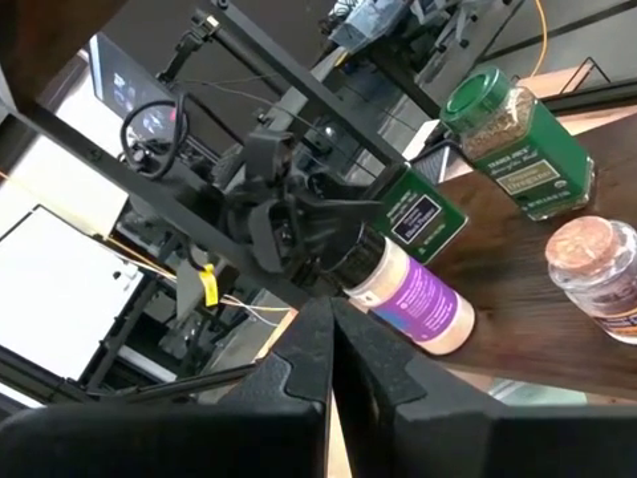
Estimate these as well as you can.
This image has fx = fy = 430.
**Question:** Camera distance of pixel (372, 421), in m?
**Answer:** 0.070 meters

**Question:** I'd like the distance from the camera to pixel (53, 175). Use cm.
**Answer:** 302.7 centimeters

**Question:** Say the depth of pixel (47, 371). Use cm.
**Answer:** 61.6 centimeters

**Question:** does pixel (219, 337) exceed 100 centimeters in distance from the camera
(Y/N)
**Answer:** Y

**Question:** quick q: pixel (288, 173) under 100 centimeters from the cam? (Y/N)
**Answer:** Y

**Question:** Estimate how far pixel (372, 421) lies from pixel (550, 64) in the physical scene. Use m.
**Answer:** 2.638 meters

